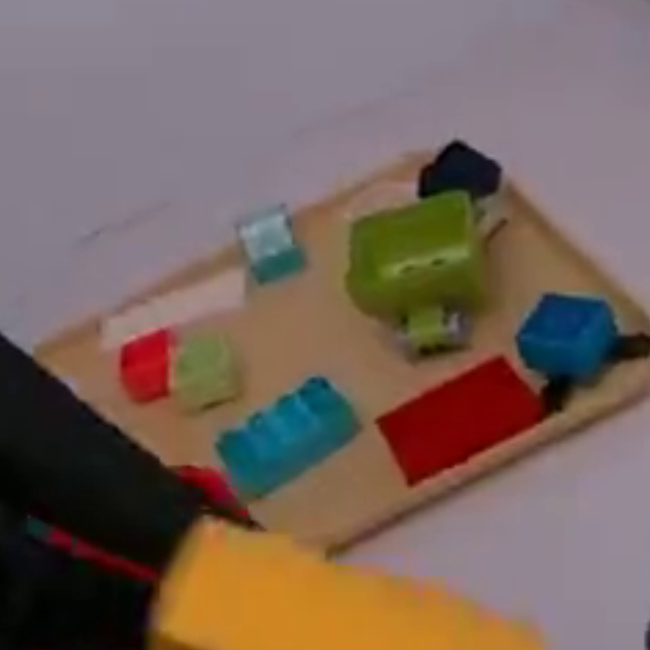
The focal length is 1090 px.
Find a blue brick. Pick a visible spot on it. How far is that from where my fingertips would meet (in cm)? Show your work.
Where the fingertips would meet: pixel (259, 610), depth ≈ 9.5 cm
Blue brick: pixel (568, 331), depth ≈ 46.3 cm
Ahead = object depth - fingertip depth = 46.3 - 9.5 = 36.8 cm
Right of the fingertips ≈ 13.5 cm
Down from the fingertips ≈ 1.6 cm
Total distance = √(ahead² + right² + down²) = √(36.8² + 13.5² + 1.6²) = 39.2 cm
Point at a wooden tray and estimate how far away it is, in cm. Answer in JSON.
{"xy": [293, 331], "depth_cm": 59.5}
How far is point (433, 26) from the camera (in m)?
0.790
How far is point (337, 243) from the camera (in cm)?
65.0
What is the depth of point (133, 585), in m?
0.148
